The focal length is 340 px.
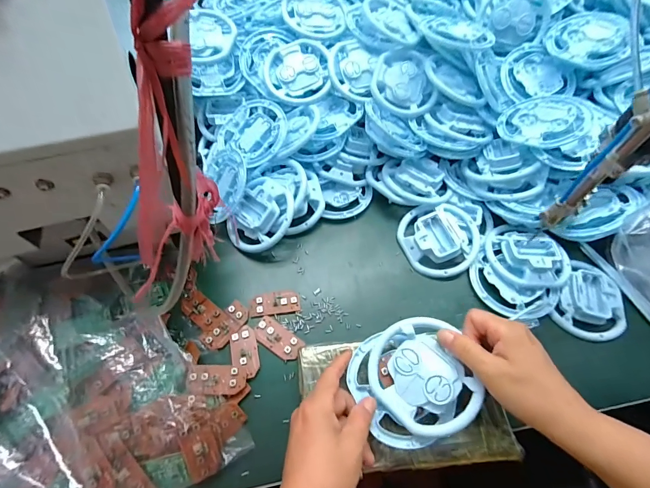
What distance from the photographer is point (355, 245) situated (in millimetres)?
463

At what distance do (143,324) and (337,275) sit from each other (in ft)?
0.738

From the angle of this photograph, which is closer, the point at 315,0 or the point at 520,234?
the point at 520,234

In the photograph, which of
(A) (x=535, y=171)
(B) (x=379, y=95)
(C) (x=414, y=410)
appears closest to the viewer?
(C) (x=414, y=410)

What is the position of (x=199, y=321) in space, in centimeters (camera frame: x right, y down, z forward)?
(-14.7, 9.1, 39.7)

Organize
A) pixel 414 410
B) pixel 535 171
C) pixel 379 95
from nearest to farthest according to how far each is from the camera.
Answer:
pixel 414 410 < pixel 535 171 < pixel 379 95

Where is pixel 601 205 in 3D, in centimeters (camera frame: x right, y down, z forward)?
(36.3, -5.0, 44.4)

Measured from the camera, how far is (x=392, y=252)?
0.455 m

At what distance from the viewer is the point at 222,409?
0.347 meters

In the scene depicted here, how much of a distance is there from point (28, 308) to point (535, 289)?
1.855 ft

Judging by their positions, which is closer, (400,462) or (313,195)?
(400,462)

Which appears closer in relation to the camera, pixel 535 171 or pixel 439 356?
pixel 439 356

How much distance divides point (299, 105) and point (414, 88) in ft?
0.560

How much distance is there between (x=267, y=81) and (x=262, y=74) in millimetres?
17

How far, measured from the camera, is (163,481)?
0.316 metres

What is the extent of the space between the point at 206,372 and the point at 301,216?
22.4 centimetres

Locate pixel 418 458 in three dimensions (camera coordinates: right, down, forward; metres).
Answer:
(0.089, 0.202, 0.318)

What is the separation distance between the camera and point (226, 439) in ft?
1.112

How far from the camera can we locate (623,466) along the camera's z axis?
23.8 centimetres

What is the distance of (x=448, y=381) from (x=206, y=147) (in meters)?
0.464

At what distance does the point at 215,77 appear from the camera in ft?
1.619

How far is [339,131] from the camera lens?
1.584ft

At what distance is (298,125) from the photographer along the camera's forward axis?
0.478 metres
